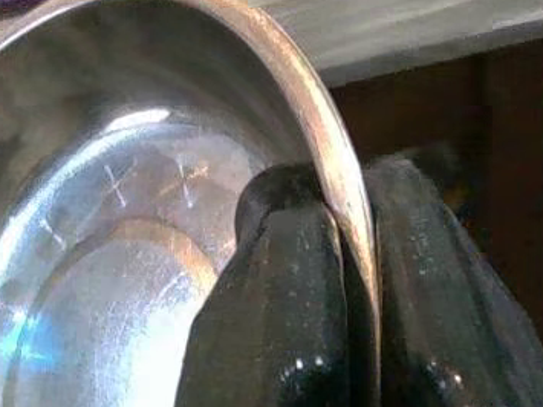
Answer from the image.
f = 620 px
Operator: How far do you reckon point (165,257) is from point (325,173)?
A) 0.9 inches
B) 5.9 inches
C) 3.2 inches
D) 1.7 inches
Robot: C
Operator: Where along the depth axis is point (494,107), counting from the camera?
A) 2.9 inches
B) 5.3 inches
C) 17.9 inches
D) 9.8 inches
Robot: C
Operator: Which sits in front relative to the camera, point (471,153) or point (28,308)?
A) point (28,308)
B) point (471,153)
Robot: A
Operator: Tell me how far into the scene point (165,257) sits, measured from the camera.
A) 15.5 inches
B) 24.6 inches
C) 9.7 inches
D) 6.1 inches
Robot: D
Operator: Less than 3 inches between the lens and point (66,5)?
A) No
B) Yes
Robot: A
